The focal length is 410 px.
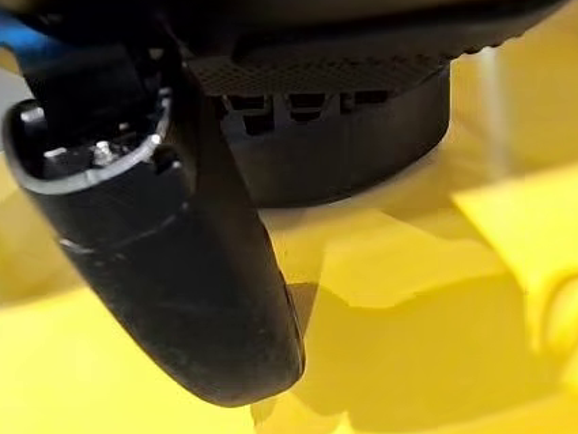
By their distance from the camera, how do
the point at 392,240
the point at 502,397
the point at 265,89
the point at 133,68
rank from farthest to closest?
the point at 392,240 → the point at 502,397 → the point at 265,89 → the point at 133,68

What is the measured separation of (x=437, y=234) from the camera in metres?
0.14

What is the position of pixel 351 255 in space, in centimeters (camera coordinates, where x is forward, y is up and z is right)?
(14.1, -1.3, 2.1)

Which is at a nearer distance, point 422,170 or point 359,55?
point 359,55

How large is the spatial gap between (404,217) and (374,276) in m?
0.03

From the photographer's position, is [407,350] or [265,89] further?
[407,350]

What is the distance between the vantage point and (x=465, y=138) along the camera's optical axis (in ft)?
0.60

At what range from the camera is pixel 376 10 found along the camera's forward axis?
0.05 meters

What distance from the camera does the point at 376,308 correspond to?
0.12 m

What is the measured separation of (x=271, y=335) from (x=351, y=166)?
10.1 cm

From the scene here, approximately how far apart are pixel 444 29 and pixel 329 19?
0.052 ft

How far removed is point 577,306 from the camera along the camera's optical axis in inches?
4.32

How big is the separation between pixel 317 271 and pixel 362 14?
0.10 m

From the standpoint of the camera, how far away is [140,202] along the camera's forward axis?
5.3cm

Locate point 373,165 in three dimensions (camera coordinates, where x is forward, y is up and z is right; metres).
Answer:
(0.167, 0.021, 0.034)

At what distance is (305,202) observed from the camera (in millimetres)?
172

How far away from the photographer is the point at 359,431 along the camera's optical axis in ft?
0.32

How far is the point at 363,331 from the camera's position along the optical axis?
11.6 centimetres

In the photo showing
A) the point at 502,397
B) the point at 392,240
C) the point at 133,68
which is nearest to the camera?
the point at 133,68

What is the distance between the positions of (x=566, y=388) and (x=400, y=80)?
0.250 feet

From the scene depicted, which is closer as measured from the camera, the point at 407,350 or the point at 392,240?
the point at 407,350

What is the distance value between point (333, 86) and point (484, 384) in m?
0.08

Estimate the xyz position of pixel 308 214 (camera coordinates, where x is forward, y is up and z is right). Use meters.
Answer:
(0.169, 0.001, 0.008)
